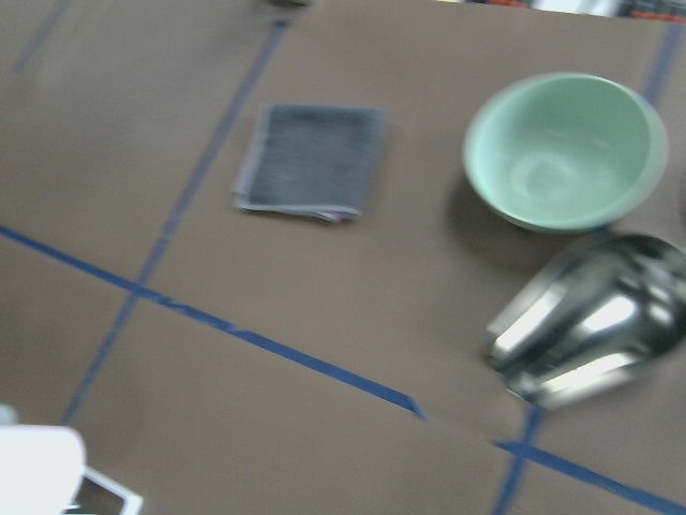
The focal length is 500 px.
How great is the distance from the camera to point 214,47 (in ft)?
2.015

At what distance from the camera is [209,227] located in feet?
1.703

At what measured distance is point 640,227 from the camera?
391 mm

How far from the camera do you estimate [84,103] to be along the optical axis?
65.0cm

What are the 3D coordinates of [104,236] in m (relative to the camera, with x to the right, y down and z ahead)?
(-0.270, -0.022, 0.558)

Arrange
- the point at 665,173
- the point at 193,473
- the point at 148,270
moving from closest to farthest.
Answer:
the point at 665,173
the point at 193,473
the point at 148,270

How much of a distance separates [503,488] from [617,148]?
27.4cm

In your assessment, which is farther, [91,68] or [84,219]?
[91,68]

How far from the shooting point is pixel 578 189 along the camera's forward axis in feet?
1.347

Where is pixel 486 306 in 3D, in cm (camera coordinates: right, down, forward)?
(11.7, 4.2, 40.8)

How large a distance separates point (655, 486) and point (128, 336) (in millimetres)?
467

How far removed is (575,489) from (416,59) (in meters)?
0.415

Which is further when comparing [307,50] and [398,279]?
[307,50]

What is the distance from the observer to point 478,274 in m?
0.420

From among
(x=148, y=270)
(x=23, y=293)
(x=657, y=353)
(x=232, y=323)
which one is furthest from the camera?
(x=23, y=293)

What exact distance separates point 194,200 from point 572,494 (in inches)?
17.29

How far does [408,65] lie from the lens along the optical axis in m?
0.516

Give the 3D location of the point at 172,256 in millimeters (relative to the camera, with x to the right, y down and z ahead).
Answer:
(-181, 1, 520)

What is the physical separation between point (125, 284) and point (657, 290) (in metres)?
0.484

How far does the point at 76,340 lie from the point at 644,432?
52.1 centimetres

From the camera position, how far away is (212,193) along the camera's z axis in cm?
53.4

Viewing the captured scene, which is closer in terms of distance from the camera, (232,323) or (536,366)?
(536,366)

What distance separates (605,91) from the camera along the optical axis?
38.2 centimetres
